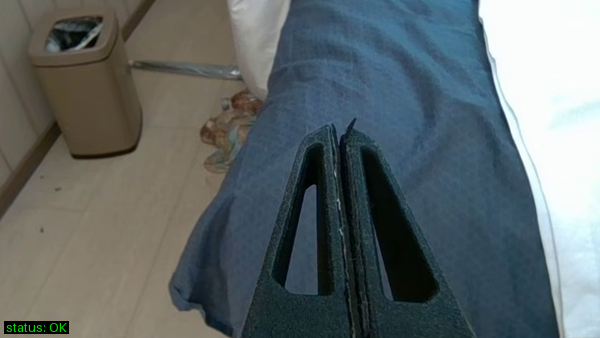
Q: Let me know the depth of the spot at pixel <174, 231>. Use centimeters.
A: Looks like 130 centimetres.
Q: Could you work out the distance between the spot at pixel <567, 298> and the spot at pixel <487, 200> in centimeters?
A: Roughly 8 centimetres.
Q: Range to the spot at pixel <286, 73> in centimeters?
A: 45 centimetres.
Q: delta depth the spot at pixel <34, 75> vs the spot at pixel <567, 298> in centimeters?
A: My estimate is 117 centimetres.
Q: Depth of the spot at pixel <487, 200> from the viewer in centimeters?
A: 35 centimetres from the camera.
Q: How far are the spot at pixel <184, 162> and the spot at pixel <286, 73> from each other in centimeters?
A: I'd say 107 centimetres.
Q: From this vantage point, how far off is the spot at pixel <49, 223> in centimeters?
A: Roughly 131 centimetres from the viewpoint.
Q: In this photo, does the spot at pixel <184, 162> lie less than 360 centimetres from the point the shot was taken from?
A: yes
